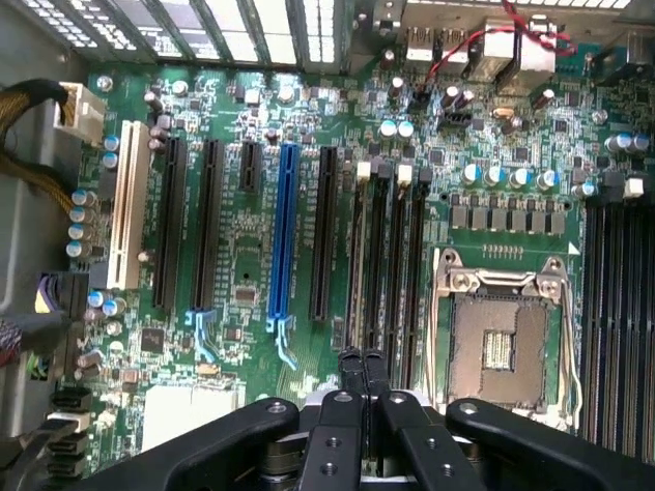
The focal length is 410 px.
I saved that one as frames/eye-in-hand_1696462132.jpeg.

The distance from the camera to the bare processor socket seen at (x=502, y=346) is 21.2 centimetres.
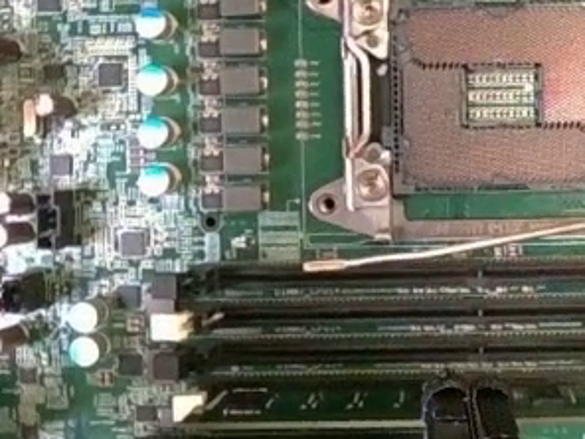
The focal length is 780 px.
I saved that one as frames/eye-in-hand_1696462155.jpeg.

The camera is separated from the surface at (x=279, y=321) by 21.4 centimetres.
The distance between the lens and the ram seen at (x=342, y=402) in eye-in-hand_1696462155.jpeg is 20.9 centimetres.
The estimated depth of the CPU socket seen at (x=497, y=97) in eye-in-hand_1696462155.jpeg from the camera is 20.1 centimetres.
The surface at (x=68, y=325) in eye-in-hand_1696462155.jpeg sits 22.7 centimetres from the camera.
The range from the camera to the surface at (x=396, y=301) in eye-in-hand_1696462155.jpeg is 20.8 centimetres.
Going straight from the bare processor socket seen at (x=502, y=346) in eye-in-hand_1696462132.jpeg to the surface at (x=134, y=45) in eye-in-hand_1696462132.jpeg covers 24.6 centimetres.
